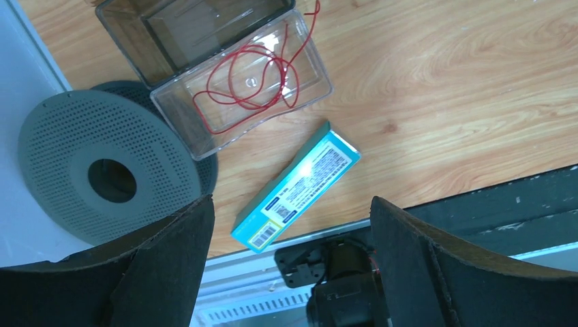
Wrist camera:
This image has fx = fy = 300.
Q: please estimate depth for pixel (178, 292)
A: 10.3 cm.
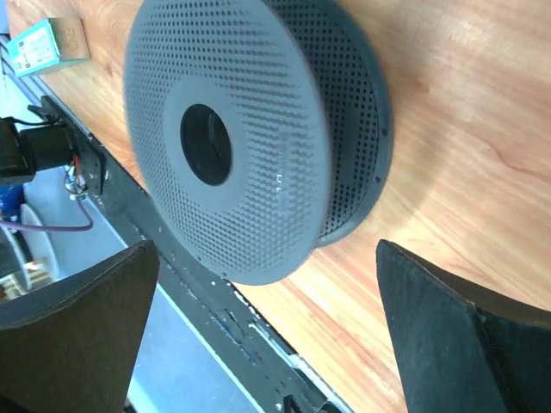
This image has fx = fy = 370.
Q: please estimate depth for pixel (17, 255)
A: 82.0 cm.
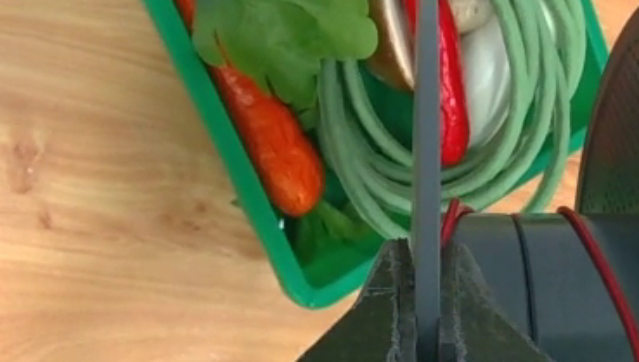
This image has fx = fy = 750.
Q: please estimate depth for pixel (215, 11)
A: 36.6 cm.
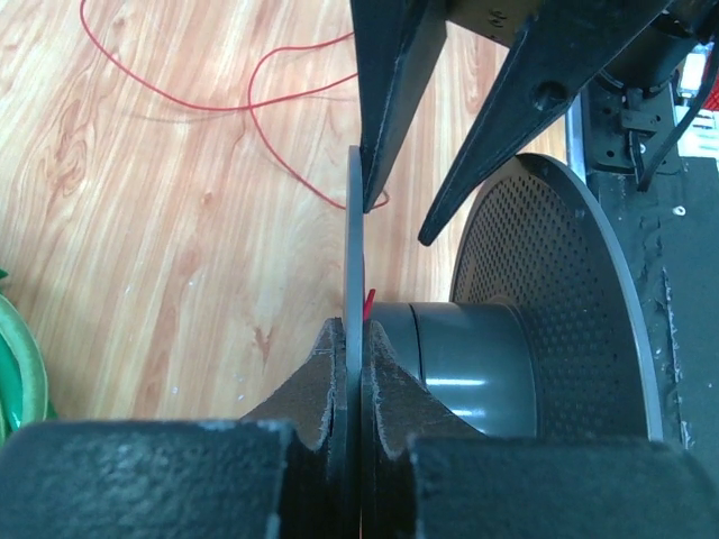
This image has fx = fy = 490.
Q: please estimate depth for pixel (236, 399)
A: 29.6 cm.
